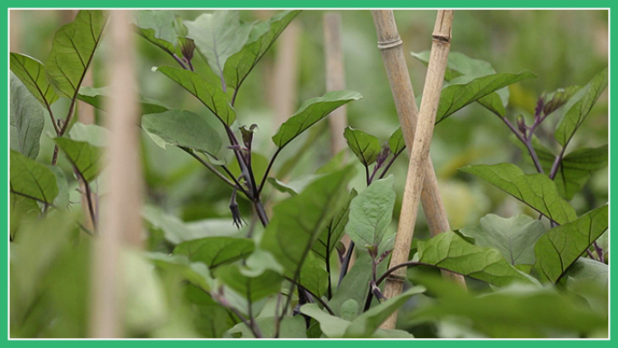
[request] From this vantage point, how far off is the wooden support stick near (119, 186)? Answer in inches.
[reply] 26 inches.
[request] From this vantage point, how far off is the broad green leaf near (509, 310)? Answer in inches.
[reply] 26 inches.
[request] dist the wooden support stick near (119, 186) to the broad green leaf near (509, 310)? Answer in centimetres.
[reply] 29 centimetres.
